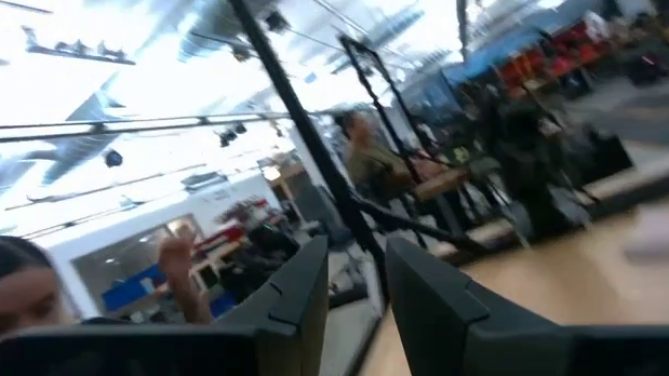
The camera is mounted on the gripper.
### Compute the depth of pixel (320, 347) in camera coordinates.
3 in.

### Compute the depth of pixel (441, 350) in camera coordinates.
3 in.

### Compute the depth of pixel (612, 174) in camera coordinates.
81 in.

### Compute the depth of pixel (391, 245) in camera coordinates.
4 in.

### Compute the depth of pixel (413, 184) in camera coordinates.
86 in.

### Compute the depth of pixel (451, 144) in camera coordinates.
86 in.

